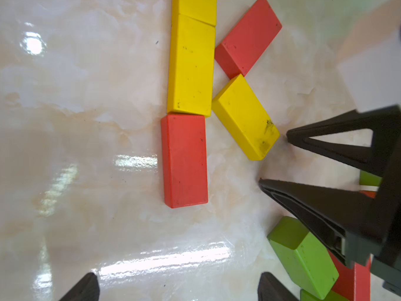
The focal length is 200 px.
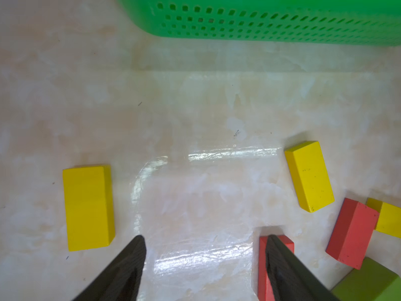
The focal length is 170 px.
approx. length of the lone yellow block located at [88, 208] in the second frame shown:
61 millimeters
